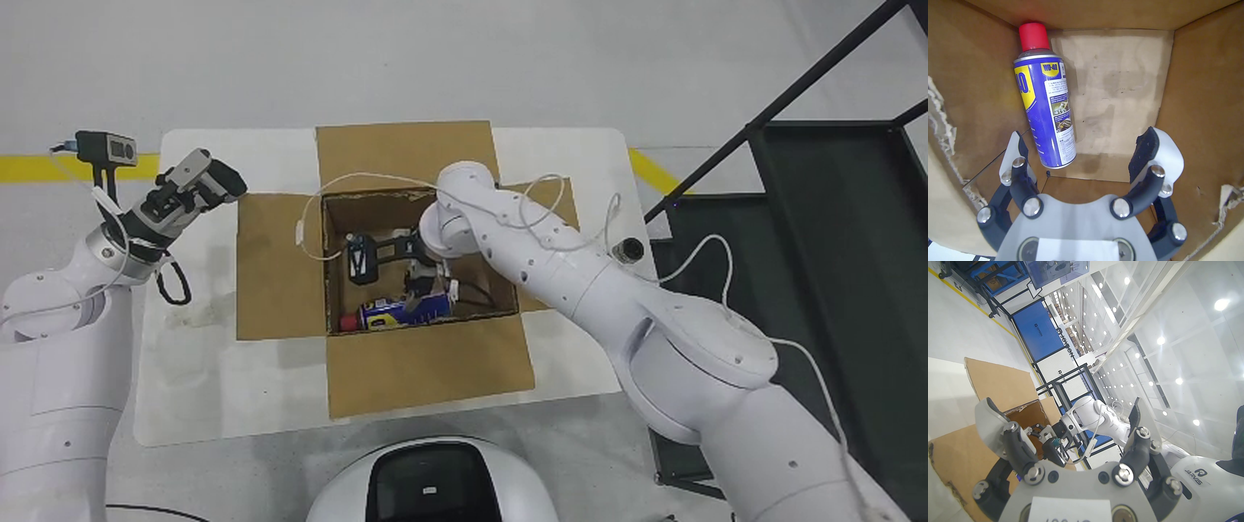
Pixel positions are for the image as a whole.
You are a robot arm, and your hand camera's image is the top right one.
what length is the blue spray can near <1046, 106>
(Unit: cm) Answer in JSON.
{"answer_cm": 18.9}
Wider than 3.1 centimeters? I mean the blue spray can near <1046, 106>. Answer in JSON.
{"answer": true}
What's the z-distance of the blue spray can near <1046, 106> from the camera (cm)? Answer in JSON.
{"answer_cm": 14.3}
